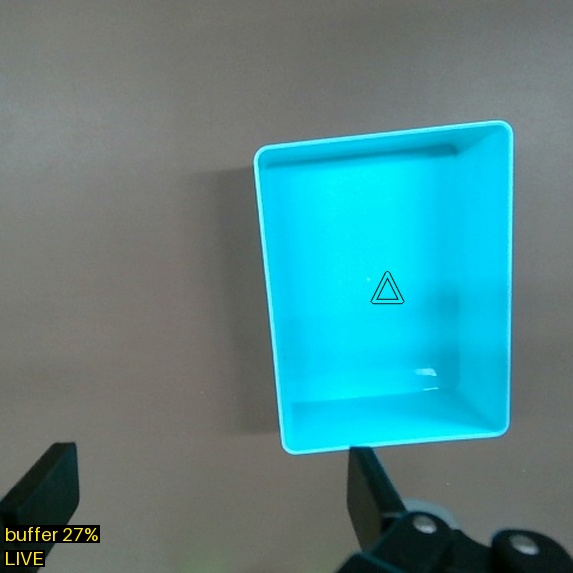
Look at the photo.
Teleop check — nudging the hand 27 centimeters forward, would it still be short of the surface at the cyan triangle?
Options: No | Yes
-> Yes
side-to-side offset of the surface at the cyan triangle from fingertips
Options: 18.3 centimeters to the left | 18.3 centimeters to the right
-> 18.3 centimeters to the right
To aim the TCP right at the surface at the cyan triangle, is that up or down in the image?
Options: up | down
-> up
